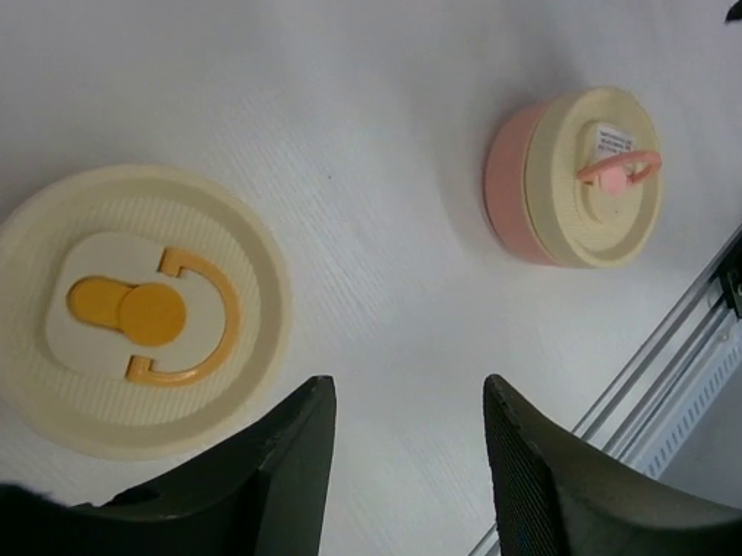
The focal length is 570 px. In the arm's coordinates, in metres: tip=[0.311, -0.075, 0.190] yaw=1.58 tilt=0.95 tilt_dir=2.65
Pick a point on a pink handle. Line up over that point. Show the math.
Pink handle: at (609, 170)
Going straight down, the gripper lands at: (254, 343)
Gap right in the picture ≈ 0.227 m
Gap up in the picture ≈ 0.094 m
Picture right, in the arm's axes = (cos(yaw), sin(yaw)) = (cos(1.58), sin(1.58)) = (-0.009, 1.000)
Picture up, in the arm's axes = (-sin(yaw), cos(yaw)) = (-1.000, -0.009)
Move = gap right · picture right + gap up · picture up = 0.227 · (-0.009, 1.000) + 0.094 · (-1.000, -0.009) = (-0.096, 0.226) m
Goal = tip + move = (0.311, -0.075) + (-0.096, 0.226) = (0.215, 0.151) m
Distance to move = √((-0.096)² + 0.226²) = 0.246 m
Already lined up (within 0.02 m)? 0.246 ≥ 0.02, so no
